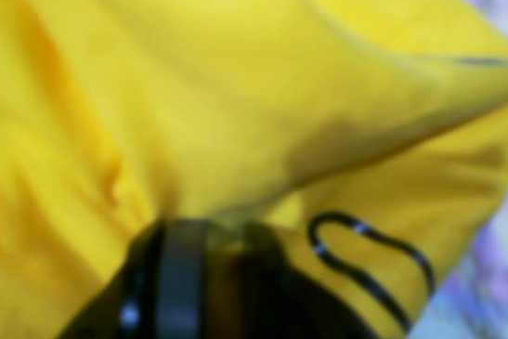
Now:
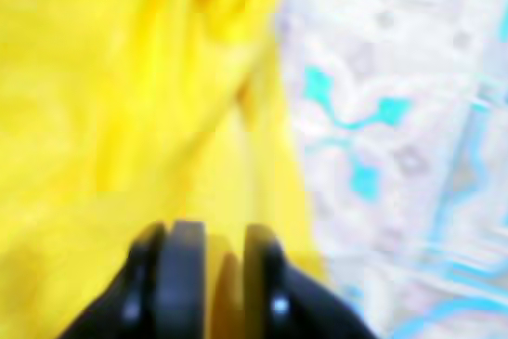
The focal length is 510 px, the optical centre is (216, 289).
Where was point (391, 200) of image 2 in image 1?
out of view
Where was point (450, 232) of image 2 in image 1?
out of view
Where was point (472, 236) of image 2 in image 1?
out of view
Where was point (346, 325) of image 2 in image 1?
on the gripper
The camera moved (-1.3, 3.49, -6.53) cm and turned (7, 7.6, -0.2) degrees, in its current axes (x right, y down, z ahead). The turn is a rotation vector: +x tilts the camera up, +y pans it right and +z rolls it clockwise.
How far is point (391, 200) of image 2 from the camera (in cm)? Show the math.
Same point in image 1: out of view, so can't triangulate
Estimated depth ≈ 20.0 cm
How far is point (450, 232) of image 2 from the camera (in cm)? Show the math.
Same point in image 1: out of view, so can't triangulate
Estimated depth ≈ 20.3 cm
